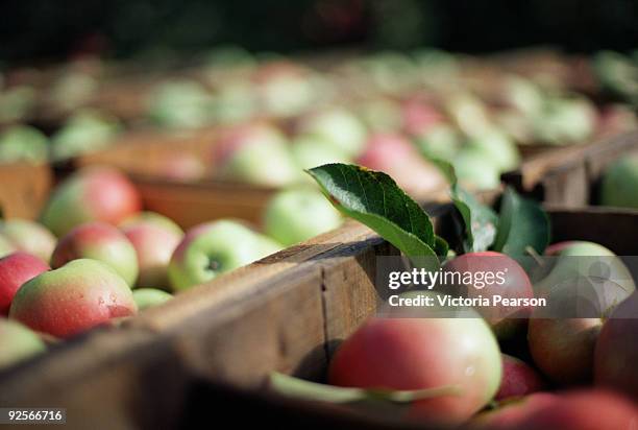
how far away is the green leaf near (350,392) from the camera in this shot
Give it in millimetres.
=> 460 millimetres
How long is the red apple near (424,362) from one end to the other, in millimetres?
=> 73 millimetres
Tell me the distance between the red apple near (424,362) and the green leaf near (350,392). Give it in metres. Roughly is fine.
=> 0.04 metres
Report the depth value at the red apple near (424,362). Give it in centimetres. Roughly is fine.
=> 48 centimetres
